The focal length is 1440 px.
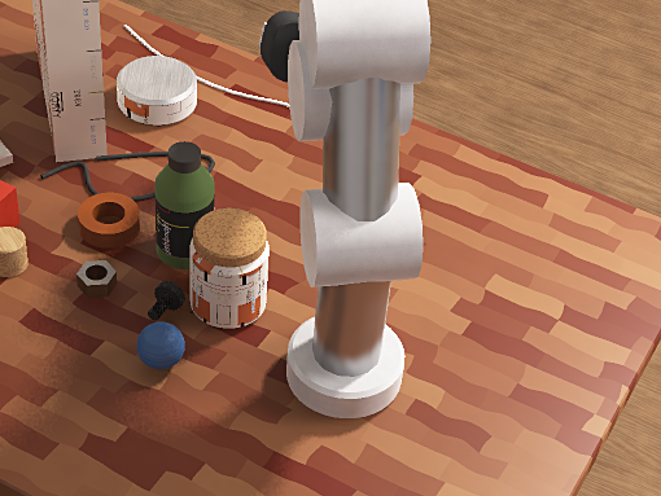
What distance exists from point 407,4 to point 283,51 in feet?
0.670

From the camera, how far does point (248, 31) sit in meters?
2.769

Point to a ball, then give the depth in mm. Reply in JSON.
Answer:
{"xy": [161, 345], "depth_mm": 1265}

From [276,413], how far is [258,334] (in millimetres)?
95

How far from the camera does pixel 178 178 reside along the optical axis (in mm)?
1322

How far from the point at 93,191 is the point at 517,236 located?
0.429 meters

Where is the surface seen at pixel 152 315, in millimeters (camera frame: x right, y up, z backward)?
(-163, -62, -1320)

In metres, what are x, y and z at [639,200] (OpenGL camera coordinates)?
(0.537, 0.083, -2.495)

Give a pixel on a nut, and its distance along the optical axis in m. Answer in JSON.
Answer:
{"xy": [95, 272], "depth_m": 1.366}

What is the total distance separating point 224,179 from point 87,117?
152 mm

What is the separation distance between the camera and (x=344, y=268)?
1147 millimetres

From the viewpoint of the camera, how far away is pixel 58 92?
56.08 inches

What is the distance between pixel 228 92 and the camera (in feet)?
5.205

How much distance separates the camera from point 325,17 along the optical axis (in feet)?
3.493

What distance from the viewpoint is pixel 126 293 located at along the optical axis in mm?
1359

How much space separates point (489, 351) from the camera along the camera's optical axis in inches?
52.65

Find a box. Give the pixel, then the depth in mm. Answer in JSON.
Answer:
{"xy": [68, 20], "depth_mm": 1369}
